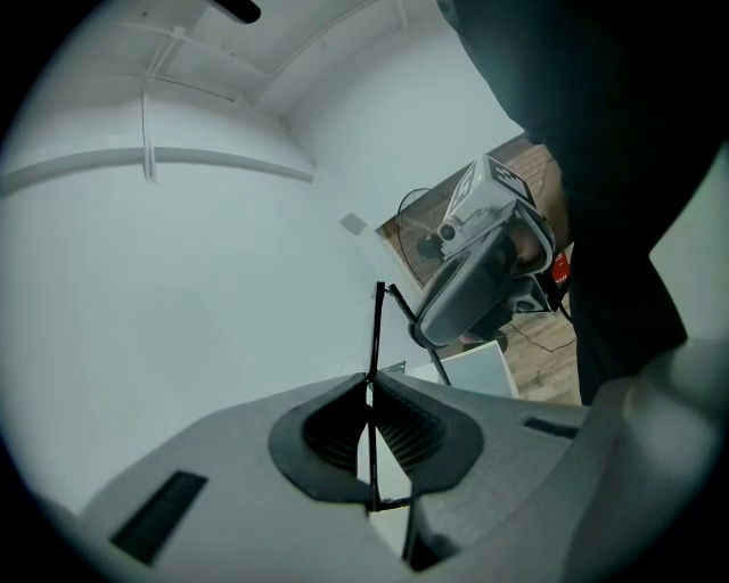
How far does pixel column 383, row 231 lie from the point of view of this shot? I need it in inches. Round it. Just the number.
66
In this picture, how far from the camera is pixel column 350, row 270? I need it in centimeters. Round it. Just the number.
121
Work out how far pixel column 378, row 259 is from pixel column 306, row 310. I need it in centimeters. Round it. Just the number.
100
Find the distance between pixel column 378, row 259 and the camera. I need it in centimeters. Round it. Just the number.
158
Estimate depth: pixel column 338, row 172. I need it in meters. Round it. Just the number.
1.42
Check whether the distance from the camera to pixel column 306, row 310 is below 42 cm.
Nope
